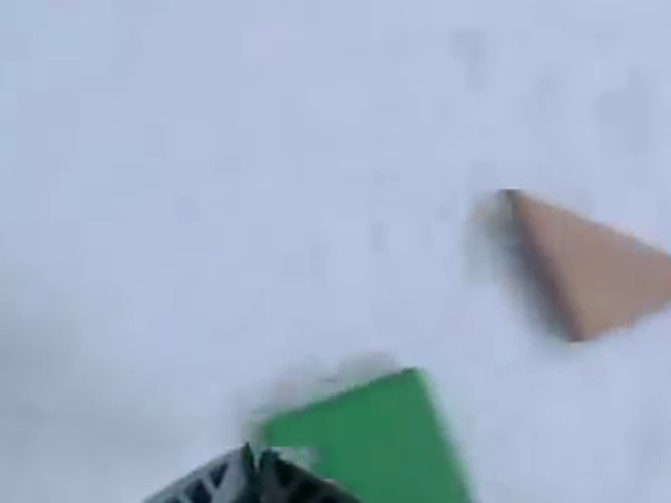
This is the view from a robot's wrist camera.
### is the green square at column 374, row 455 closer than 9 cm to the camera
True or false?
false

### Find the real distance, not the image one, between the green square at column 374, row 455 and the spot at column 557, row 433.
about 4.0 cm

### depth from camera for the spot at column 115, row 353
about 18.5 cm

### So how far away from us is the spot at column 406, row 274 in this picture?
about 19.3 cm

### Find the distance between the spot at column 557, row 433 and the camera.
about 18.9 cm

